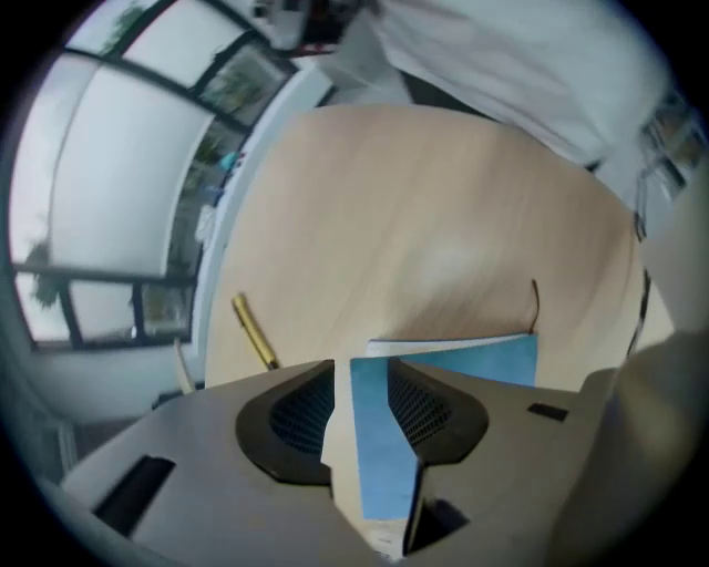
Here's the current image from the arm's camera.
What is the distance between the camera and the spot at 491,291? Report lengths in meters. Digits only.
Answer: 0.114
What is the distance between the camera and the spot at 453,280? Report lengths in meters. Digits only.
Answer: 0.128
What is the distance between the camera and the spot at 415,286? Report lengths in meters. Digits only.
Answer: 0.142
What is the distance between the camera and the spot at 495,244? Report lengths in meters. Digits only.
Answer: 0.114
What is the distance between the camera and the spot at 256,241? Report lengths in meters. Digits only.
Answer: 0.248
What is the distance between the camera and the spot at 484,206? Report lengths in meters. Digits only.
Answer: 0.118
